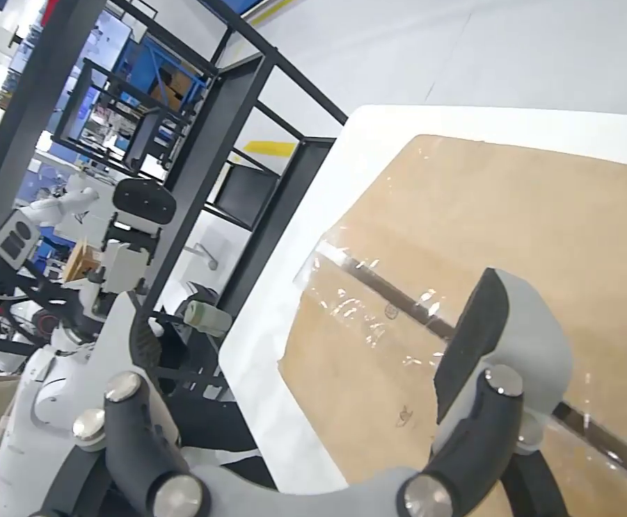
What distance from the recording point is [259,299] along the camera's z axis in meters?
0.669

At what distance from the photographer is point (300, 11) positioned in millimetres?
2794

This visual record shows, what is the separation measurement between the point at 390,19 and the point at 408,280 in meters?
2.090

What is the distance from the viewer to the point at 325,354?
0.264 metres

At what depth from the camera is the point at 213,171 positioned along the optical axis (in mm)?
735

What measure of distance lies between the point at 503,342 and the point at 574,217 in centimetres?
14.1

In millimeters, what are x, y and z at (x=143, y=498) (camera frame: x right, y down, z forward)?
(-31, 44, 60)

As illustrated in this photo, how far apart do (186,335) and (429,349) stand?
1.183 metres

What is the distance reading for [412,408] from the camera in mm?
195

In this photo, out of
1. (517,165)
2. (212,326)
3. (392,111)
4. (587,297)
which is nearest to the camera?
(587,297)

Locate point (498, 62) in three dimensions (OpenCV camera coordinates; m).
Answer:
(0.675, -0.713, 1.201)

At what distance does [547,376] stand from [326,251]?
0.741 feet

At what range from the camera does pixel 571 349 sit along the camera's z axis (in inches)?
5.88

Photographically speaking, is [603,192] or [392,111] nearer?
[603,192]

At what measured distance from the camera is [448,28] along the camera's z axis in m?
1.450

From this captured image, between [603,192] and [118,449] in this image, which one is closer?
[118,449]

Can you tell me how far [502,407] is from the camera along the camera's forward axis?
0.067m

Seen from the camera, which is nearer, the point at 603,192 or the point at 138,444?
the point at 138,444

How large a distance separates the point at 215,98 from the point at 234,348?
71.5 centimetres

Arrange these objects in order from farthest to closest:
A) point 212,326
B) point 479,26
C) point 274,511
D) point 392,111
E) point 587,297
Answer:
point 479,26, point 212,326, point 392,111, point 587,297, point 274,511

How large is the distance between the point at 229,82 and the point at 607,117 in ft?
2.805

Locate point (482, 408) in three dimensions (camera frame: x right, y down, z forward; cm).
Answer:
(3.4, 3.1, 6.8)

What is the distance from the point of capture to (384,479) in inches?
2.45
